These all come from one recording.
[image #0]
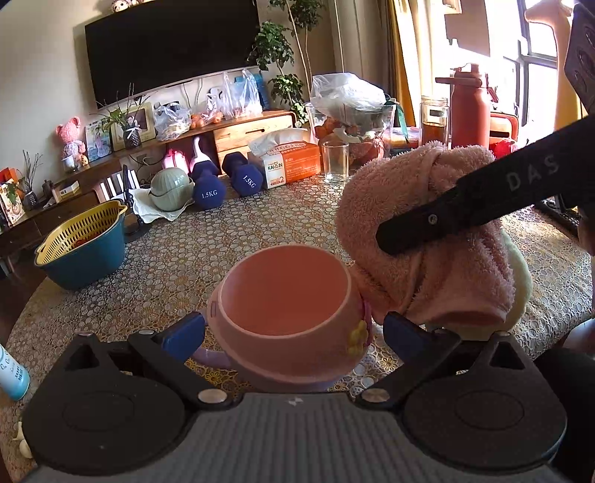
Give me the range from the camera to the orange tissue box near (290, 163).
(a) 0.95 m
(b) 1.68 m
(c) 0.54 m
c
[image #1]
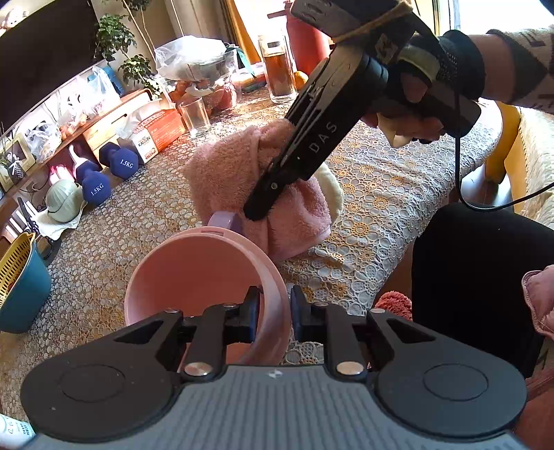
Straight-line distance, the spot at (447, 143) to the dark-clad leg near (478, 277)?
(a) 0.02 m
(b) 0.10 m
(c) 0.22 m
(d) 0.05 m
c
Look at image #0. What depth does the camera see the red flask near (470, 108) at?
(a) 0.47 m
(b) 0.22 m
a
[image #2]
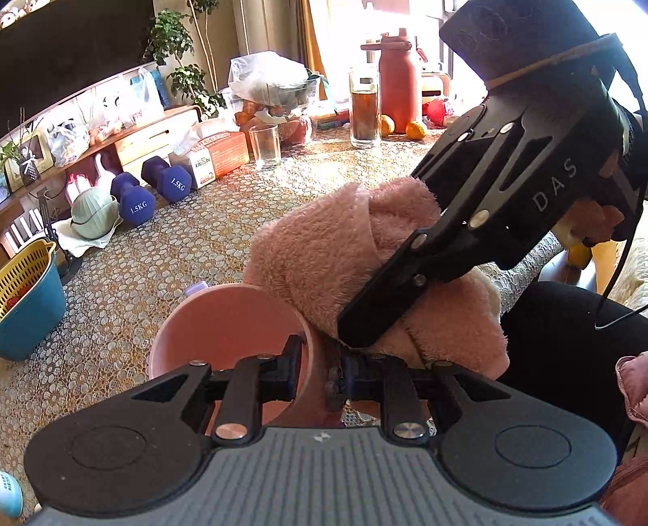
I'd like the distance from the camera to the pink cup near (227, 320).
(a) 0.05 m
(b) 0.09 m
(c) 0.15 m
c
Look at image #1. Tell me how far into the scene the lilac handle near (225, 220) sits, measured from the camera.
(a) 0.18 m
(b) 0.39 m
a
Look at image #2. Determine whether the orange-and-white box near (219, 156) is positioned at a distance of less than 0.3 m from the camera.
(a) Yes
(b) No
b
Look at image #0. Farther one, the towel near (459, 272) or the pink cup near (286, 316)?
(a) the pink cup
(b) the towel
a
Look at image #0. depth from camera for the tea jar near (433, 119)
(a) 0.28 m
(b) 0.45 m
b
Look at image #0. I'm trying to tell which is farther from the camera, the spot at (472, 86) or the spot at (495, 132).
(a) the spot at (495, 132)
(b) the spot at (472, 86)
a
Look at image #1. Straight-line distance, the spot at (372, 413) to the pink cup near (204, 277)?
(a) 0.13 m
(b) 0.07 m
a
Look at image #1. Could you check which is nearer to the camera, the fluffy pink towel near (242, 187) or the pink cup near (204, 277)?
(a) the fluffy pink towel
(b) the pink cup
b
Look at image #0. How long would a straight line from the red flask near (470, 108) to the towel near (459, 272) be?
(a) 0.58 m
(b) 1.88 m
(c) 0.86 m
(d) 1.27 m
a
